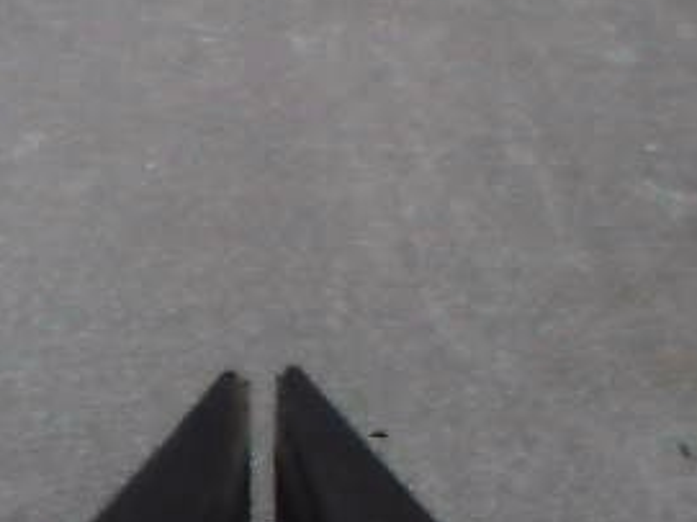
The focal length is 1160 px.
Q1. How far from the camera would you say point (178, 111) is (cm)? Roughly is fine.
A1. 38 centimeters

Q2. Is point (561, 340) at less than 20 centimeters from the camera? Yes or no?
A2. No

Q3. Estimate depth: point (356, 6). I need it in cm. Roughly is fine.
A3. 45 centimeters

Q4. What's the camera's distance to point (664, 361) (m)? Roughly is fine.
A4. 0.31 meters

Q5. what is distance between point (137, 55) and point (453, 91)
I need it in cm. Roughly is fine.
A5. 11 centimeters

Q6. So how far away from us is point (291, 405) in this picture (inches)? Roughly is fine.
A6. 4 inches

